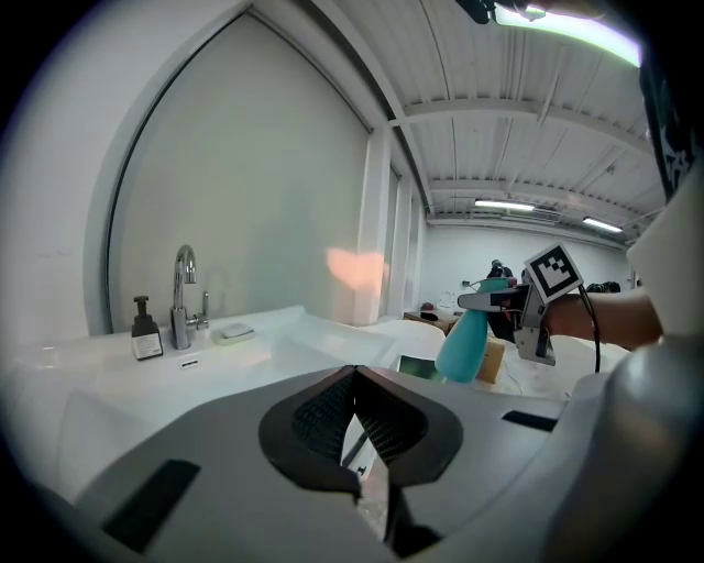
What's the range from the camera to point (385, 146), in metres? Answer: It's 1.494m away.
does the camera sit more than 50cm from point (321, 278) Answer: Yes
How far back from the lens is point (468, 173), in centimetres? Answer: Looks like 235.7cm.
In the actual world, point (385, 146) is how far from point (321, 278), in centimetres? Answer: About 159.0cm.
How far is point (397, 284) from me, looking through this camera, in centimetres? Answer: Roughly 247.8cm.
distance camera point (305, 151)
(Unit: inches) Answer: Roughly 33.5in from the viewpoint.
